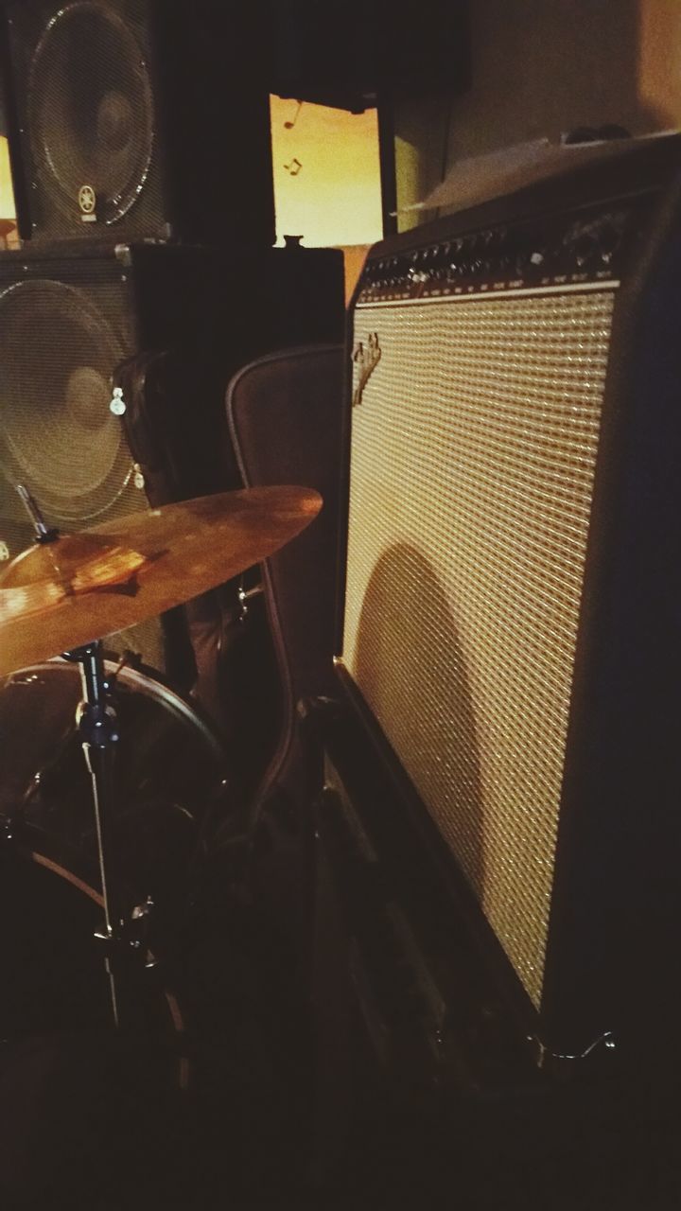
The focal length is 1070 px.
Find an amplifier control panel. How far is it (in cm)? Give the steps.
Position in the image: (511, 255)
Edge pixels: (360, 285), (634, 234)
Size in the image = √((634 − 360)² + (285 − 234)²) = 279 px
Actual size ≈ 19.5 cm
Distance = focal length × actual size / size in the image = 1070 × 19.5 / 279 = 74.8 cm
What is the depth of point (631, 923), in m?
0.71
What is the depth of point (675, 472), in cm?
62.7
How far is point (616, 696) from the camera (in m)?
0.66
